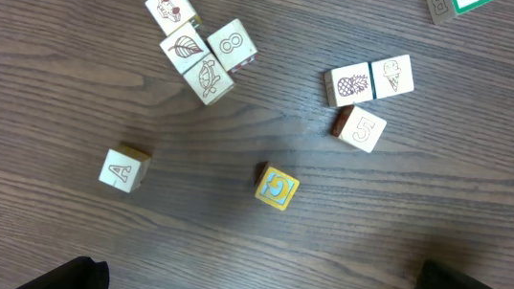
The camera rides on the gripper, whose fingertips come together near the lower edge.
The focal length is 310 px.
Forward gap along the gripper's pointing direction between gripper tips and the top cube at (160,7)? 20.2 centimeters
From the wrist cam's point of view, where is the top cube at (160,7) relative to the gripper's aim, horizontally and vertically? 7.0 centimeters to the left / 7.8 centimeters up
